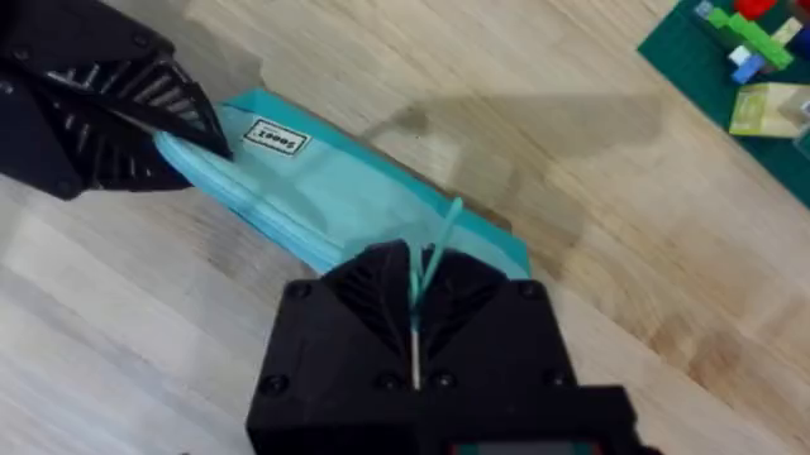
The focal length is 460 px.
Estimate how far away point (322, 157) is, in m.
0.259
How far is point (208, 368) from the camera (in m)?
0.341
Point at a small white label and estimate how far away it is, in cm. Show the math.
Position in the image: (268, 134)
Endpoints: (251, 127), (303, 147)
Apparent size = sqrt((303 - 251)^2 + (147 - 127)^2) = 56 px
True size ≈ 3.2 cm
Depth = focal length * true size / apparent size = 460 * 3.2 / 56 = 26.3 cm
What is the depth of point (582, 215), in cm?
31.0
